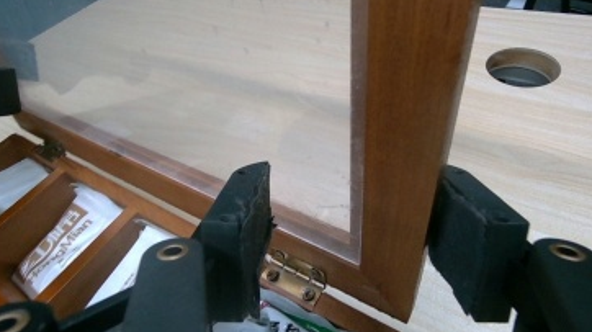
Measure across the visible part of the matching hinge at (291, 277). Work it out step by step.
True size ≈ 1.3 cm
Edges: (284, 293), (300, 260)
Size in the image = √((300 − 284)² + (293 − 260)²) = 37 px
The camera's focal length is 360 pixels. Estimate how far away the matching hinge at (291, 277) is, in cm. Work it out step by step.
Depth = focal length × true size ÷ size in the image = 360 × 1.3 ÷ 37 = 12.6 cm
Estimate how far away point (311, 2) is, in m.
0.067
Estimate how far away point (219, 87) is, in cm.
9.3
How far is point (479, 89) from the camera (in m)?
0.257
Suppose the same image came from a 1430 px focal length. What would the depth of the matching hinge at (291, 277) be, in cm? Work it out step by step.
Depth = focal length × true size ÷ size in the image = 1430 × 1.3 ÷ 37 = 50.2 cm
